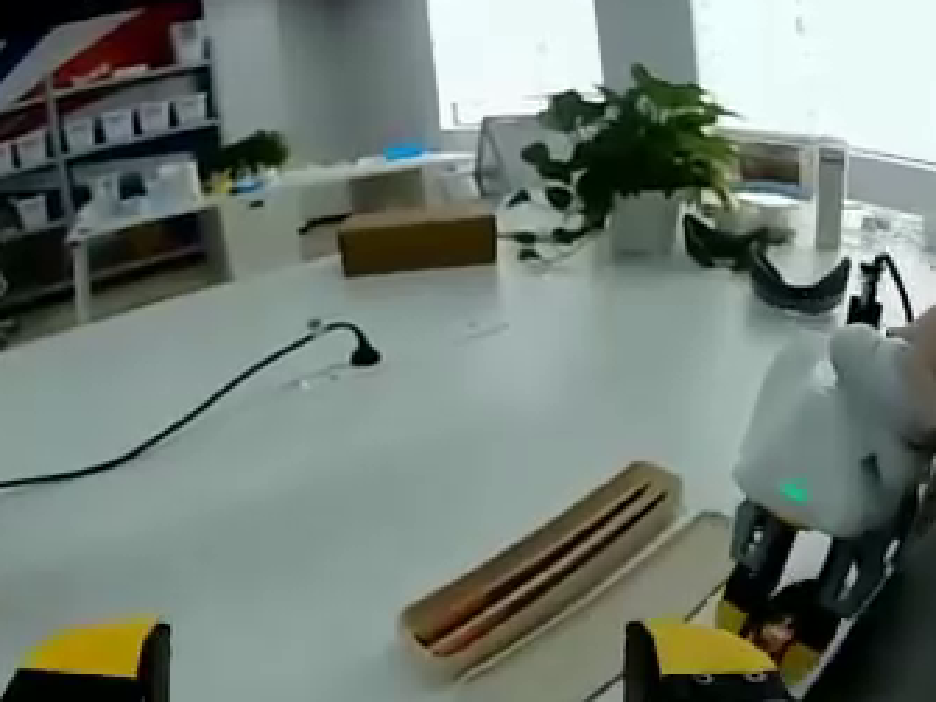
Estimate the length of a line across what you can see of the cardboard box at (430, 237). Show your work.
Real size ≈ 29.7 cm
Edge pixels: (339, 246), (494, 232)
Apparent size = √((494 − 339)² + (246 − 232)²) = 156 px
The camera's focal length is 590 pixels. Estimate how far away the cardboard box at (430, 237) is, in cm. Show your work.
Depth = focal length × real size ÷ apparent size = 590 × 29.7 ÷ 156 = 112.3 cm
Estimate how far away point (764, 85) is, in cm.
222.4
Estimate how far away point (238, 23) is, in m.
5.101
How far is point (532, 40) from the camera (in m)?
3.526
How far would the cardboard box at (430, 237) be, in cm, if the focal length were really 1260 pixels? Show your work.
Depth = focal length × real size ÷ apparent size = 1260 × 29.7 ÷ 156 = 239.9 cm
